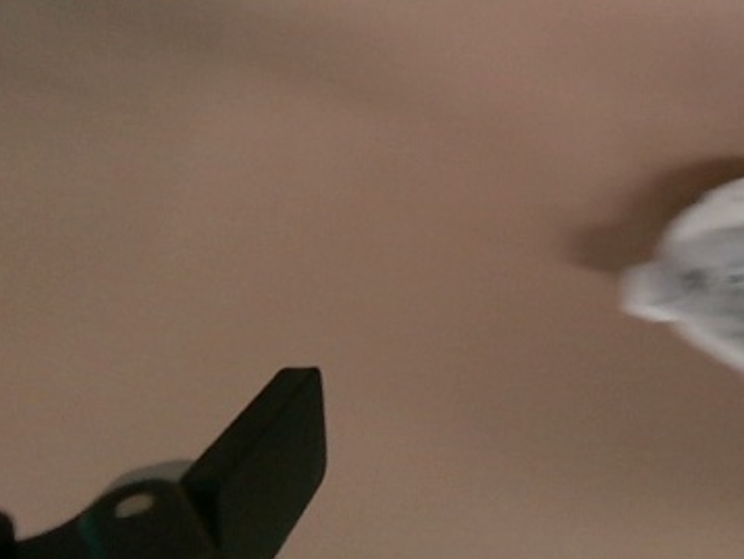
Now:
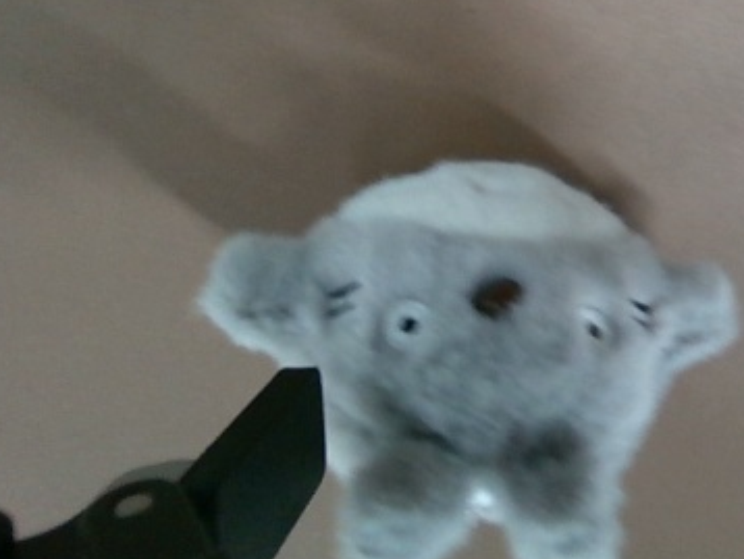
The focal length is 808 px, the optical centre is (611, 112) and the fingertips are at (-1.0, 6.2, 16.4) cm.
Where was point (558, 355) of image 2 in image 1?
out of view
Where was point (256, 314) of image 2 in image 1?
[660, 301]
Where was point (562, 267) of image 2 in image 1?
out of view
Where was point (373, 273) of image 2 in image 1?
[708, 260]
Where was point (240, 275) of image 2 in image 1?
[639, 287]
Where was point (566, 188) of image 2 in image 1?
out of view
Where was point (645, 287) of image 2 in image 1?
out of view
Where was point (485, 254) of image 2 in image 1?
out of view
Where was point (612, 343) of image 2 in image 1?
out of view
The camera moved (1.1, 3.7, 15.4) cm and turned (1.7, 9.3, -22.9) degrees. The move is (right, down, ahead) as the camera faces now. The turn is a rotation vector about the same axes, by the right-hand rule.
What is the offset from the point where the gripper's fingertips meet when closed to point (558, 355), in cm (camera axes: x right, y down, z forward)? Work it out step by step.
Match in image 1: out of view, so can't triangulate
Depth ~ 16.7 cm
Right of the camera = (x - centre x) * depth / focal length = (558 - 611) * 16.7 / 808 = -1.1 cm
Down from the camera = (y - centre y) * depth / focal length = (355 - 112) * 16.7 / 808 = 5.0 cm
From the fingertips = (right, down, depth) - fingertips = (-1.1, 5.0, 16.7) - (-1.0, 6.2, 16.4) = (-0.1, -1.2, 0.3) cm
Is that point where the fingertips would close? maybe
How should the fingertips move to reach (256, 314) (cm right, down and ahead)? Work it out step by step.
Match in image 1: (660, 301)
Lens distortion: small
With the camera's turn undone = (660, 301) rotated by (-1.7, -9.3, 22.9) degrees = (448, 306)
Shift in x = 448 - 256 = 192 px
Pixels from centre = 448 - 611 = -163 px
Depth = (focal length * move right - pixels from centre * move ahead) / shift = (808 * 1.1 - (-163) * 15.4) / 192 = (888.8 - (-2510.2)) / 192 = 3399 / 192 = 17.7 cm
Right of the camera = (x - centre x) * depth / focal length = (256 - 611) * 17.7 / 808 = -7.8 cm
Down from the camera = (y - centre y) * depth / focal length = (314 - 112) * 17.7 / 808 = 4.4 cm
From the fingertips = (right, down, depth) - fingertips = (-7.8, 4.4, 17.7) - (-1.0, 6.2, 16.4) = (-6.8, -1.8, 1.3) cm
Is that point where the fingertips would close? no
